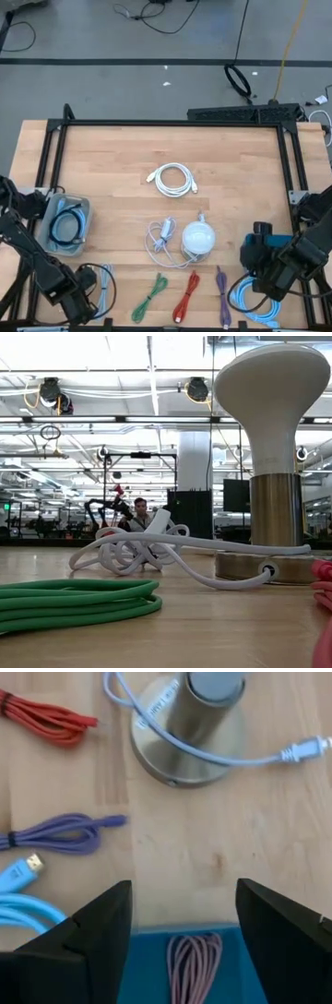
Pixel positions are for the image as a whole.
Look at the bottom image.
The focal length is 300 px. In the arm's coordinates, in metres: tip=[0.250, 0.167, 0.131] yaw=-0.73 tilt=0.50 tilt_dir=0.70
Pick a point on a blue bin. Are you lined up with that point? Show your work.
Blue bin: at (146, 972)
Going straight down, the gripper lands at: (155, 883)
Offset right in the picture ≈ -0.007 m
Offset up in the picture ≈ -0.070 m
Picture right, in the arm's axes = (cos(yaw), sin(yaw)) = (cos(-0.73), sin(-0.73)) = (0.745, -0.667)
Picture up, in the arm's axes = (-sin(yaw), cos(yaw)) = (0.667, 0.745)
Move = offset right × picture right + offset up × picture up = -0.007 × (0.745, -0.667) + (-0.070) × (0.667, 0.745) = (-0.052, -0.047) m
Goal = tip + move = (0.250, 0.167) + (-0.052, -0.047) = (0.198, 0.120) m
Distance to move = √((-0.052)² + (-0.047)²) = 0.070 m
Lined up (within 0.02 m)? 0.070 ≥ 0.02, so no
